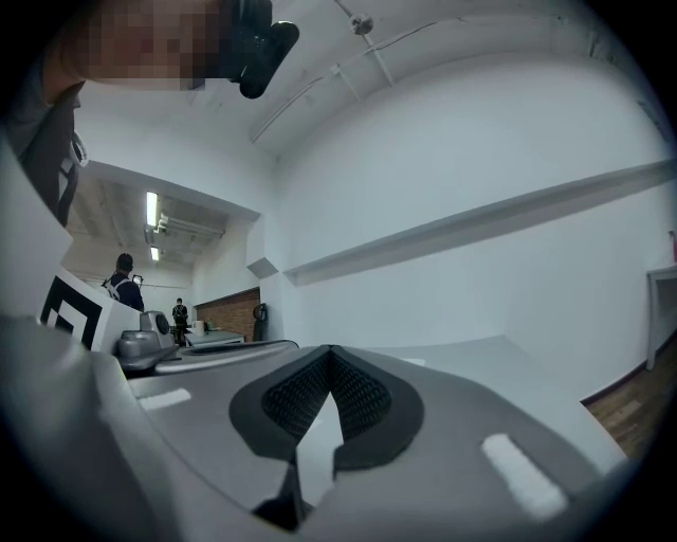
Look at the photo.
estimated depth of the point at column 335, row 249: 118.7 cm
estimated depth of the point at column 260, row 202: 161.3 cm
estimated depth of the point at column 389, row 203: 97.1 cm
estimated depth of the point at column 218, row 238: 319.8 cm
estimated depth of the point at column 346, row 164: 122.1 cm
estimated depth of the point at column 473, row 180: 66.9 cm
